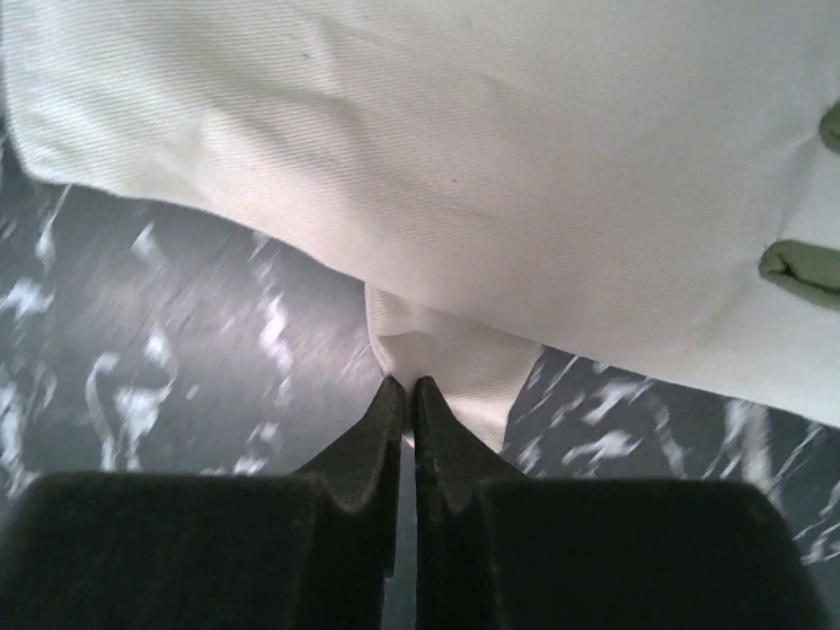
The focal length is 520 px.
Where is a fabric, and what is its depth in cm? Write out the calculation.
Location: (806, 269)
Endpoints: (798, 295), (809, 245)
Size in pixels = sqrt((809 - 798)**2 + (295 - 245)**2) = 51 px
Actual size ~ 1.3 cm
Distance = focal length * actual size / size in pixels = 520 * 1.3 / 51 = 13.3 cm
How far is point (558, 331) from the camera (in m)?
0.147
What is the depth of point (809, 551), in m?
0.185
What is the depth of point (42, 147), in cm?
12.8
